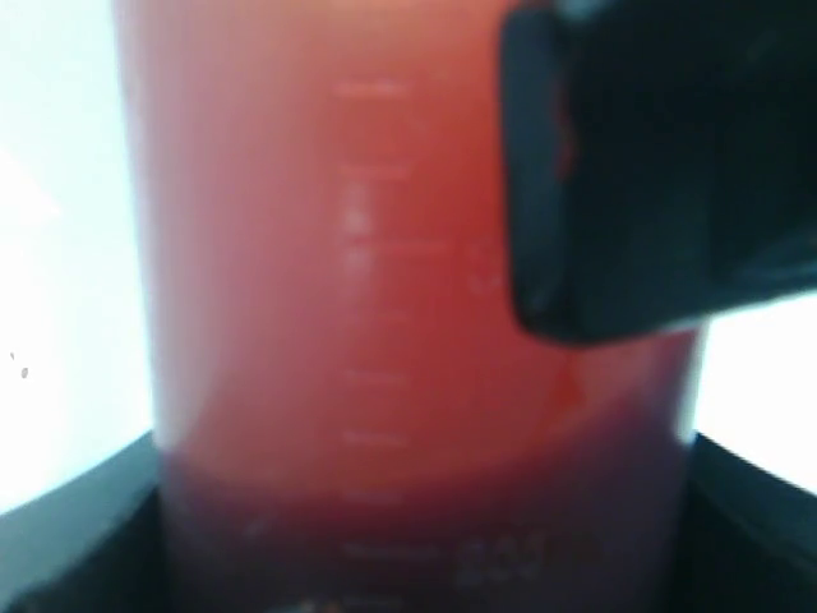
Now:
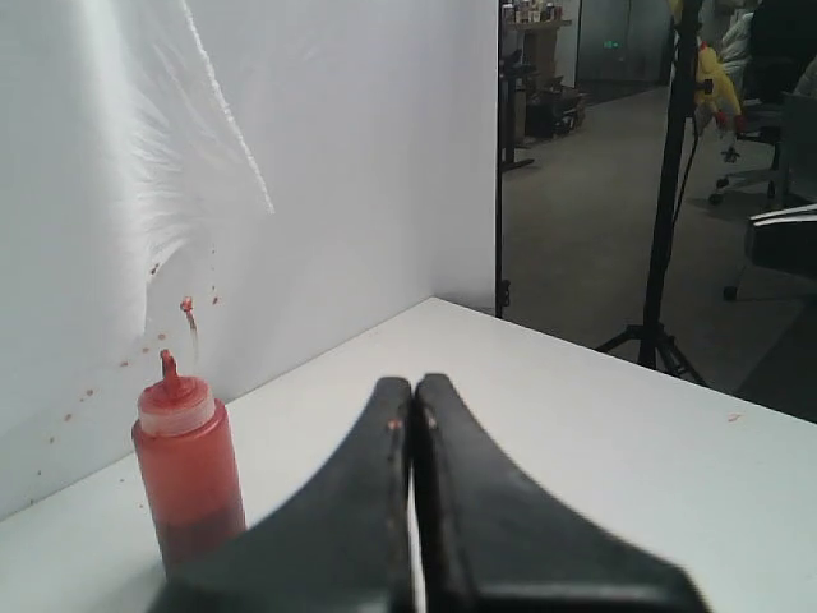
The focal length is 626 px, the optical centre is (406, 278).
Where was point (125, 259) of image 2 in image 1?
out of view
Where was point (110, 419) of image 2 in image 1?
out of view
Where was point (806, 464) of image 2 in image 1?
out of view
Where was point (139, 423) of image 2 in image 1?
out of view
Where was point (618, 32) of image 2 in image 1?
out of view
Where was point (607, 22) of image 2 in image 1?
out of view
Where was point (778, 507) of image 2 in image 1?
out of view
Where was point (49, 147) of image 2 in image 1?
out of view
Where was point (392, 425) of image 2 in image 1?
on the gripper
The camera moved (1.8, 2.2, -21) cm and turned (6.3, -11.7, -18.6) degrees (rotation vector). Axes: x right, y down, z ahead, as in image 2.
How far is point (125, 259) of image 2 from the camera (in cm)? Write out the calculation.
Match in image 1: out of view, so can't triangulate
Depth ~ 58.9 cm
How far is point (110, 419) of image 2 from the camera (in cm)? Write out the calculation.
Match in image 1: out of view, so can't triangulate
Depth ~ 64.9 cm
